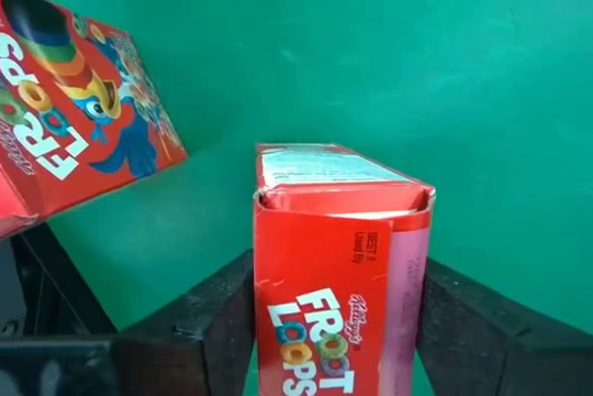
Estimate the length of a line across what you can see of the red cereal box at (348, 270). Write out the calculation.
Actual size ~ 3.9 cm
Endpoints: (255, 270), (423, 270)
Size in pixels = 423 - 255 = 168 px
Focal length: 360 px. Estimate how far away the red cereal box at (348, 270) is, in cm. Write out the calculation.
Distance from the camera = focal length * actual size / size in pixels = 360 * 3.9 / 168 = 8.4 cm
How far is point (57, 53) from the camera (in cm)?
12.2
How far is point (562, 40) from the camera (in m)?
0.18
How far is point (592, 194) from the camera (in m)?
0.20
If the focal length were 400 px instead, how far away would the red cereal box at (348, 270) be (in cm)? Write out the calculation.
Distance from the camera = focal length * actual size / size in pixels = 400 * 3.9 / 168 = 9.3 cm
